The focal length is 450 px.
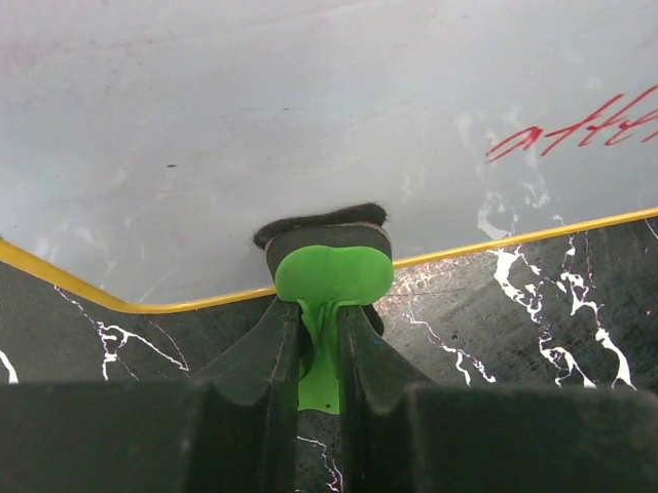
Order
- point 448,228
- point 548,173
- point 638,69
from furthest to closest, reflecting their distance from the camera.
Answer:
point 448,228, point 548,173, point 638,69

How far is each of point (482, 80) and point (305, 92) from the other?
0.034 meters

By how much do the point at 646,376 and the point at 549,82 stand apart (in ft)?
0.585

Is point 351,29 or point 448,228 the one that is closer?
point 351,29

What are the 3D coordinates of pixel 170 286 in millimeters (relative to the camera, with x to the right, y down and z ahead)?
(-53, 13, 149)

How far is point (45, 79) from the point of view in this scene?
0.203ft

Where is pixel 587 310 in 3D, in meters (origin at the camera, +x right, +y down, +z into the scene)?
(0.116, 0.029, 0.199)

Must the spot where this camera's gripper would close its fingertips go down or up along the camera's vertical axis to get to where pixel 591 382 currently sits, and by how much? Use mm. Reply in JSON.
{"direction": "down", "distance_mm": 43}

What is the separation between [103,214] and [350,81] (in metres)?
0.061

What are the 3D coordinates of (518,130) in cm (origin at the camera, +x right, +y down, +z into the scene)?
(4.4, -2.7, 10.3)

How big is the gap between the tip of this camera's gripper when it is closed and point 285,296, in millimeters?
27

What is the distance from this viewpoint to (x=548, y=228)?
180 millimetres

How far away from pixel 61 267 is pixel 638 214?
216 mm

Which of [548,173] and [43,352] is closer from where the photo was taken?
[548,173]

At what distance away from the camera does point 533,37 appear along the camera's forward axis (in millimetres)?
76

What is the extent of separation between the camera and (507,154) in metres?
0.113

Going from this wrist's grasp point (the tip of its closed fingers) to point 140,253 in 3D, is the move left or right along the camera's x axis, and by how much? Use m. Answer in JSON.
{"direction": "left", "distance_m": 0.048}

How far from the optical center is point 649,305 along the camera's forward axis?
7.91 inches

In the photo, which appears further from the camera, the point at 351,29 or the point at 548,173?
the point at 548,173

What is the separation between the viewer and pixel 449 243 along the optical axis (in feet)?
0.557

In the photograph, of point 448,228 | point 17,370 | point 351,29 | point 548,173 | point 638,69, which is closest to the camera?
point 351,29

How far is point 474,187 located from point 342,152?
0.162 ft

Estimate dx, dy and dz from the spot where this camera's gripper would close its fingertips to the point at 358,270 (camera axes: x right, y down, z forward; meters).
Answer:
(0.012, -0.013, -0.029)

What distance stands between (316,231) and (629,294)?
6.39 inches

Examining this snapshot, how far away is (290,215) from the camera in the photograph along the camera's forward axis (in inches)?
4.68

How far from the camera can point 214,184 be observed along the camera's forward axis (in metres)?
0.098

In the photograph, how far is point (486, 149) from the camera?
109 millimetres
